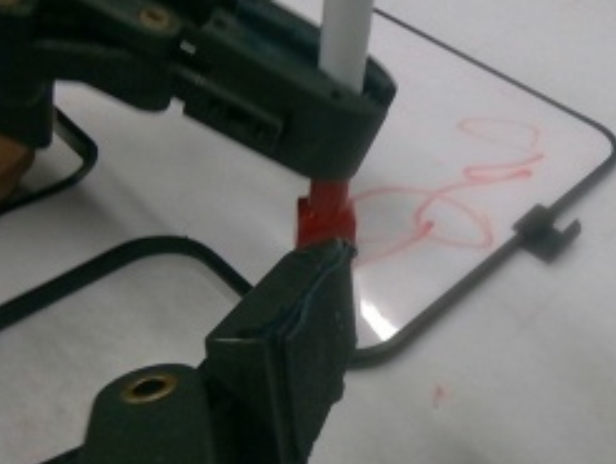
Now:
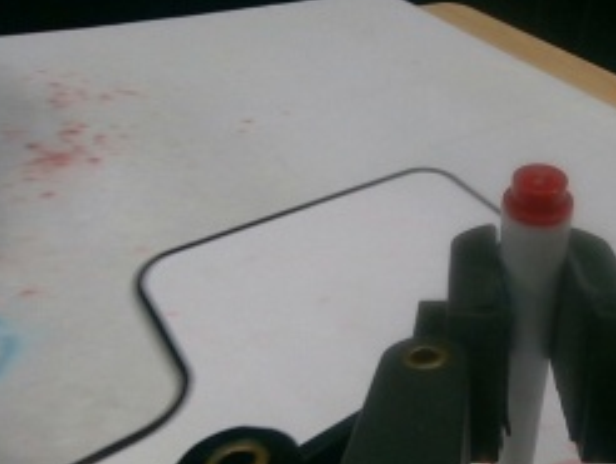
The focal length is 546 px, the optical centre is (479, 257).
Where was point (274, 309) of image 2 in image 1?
hidden
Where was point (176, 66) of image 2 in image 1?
out of view
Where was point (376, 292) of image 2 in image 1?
hidden
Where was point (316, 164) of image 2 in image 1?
out of view
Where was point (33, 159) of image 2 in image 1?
out of view
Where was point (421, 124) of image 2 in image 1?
out of view
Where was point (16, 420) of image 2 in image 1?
out of view
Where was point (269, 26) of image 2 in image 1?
out of view
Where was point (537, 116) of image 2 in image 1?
out of view
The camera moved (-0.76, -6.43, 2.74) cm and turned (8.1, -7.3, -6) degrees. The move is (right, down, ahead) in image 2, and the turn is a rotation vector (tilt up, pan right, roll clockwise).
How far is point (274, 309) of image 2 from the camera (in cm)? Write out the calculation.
Match in image 1: hidden, so can't triangulate
Depth ≈ 21.4 cm
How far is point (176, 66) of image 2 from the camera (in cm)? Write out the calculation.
Match in image 1: out of view, so can't triangulate
Depth ≈ 37.4 cm
